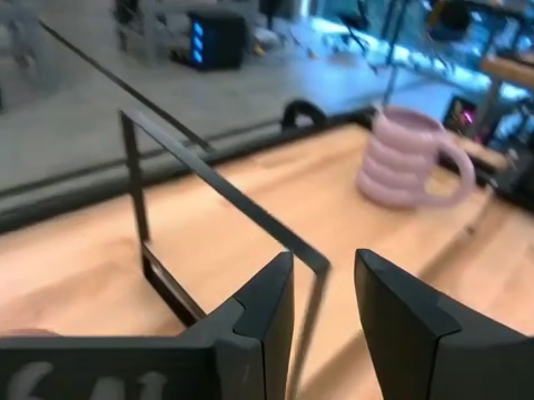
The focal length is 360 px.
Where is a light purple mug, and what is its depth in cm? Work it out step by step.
Location: (408, 138)
Endpoints: (367, 149), (474, 180)
Size in the image = sqrt((474 - 367)^2 + (180 - 149)^2) = 111 px
True size ≈ 12.6 cm
Distance from the camera = focal length * true size / size in the image = 360 * 12.6 / 111 = 40.9 cm
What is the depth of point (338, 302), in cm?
33.1
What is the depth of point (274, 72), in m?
3.128
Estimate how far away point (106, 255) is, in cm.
38.2
